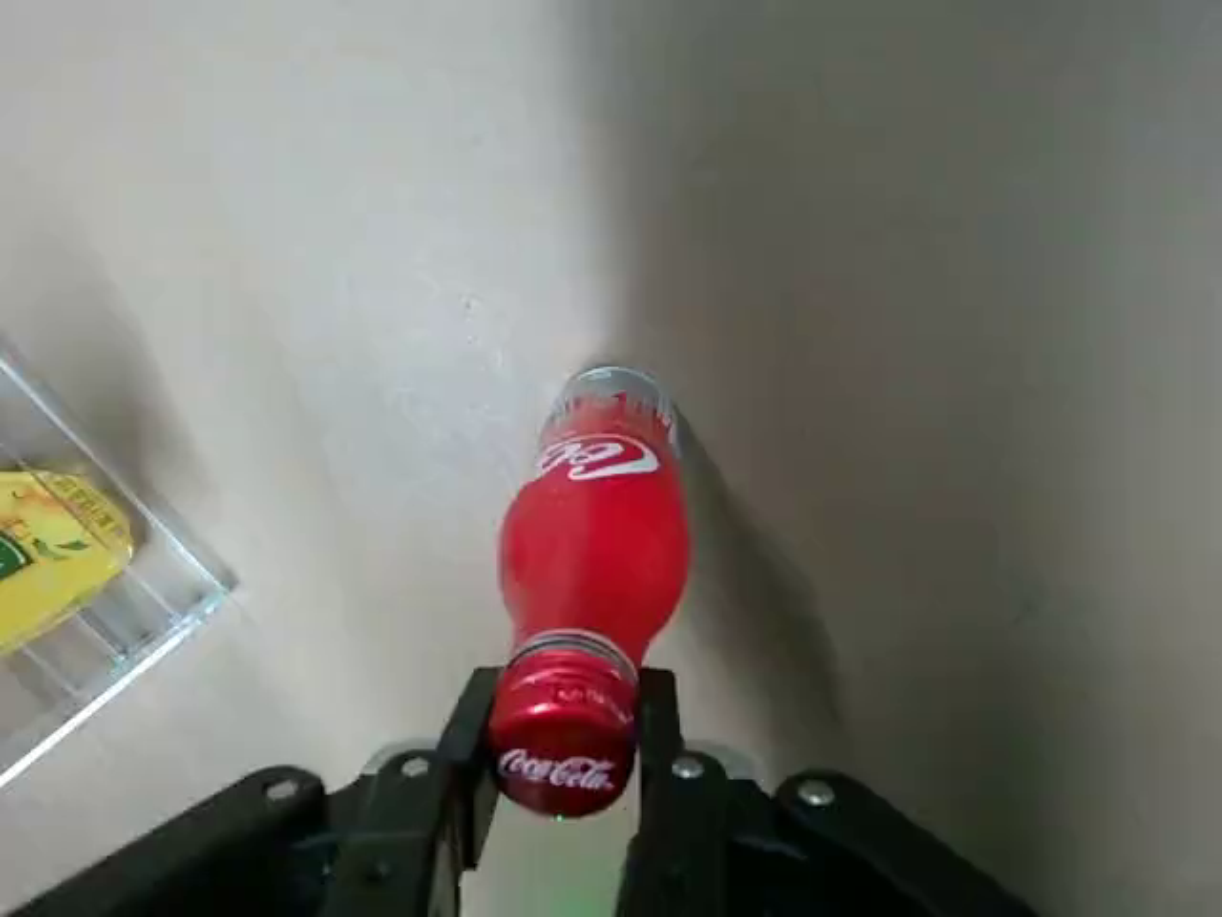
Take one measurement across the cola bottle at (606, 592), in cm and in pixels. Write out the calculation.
True span ≈ 4.2 cm
Opposite edges: (500, 586), (680, 597)
Span in pixels = √((680 − 500)² + (597 − 586)²) = 180 px
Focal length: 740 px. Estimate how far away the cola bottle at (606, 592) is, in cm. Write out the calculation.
Distance from the camera = focal length × true span / span in pixels = 740 × 4.2 / 180 = 17.3 cm
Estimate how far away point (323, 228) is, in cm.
28.0
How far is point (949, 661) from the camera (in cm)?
33.1
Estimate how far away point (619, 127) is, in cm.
25.9
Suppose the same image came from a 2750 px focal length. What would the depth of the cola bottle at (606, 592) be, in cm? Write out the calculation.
Distance from the camera = focal length × true span / span in pixels = 2750 × 4.2 / 180 = 64.2 cm
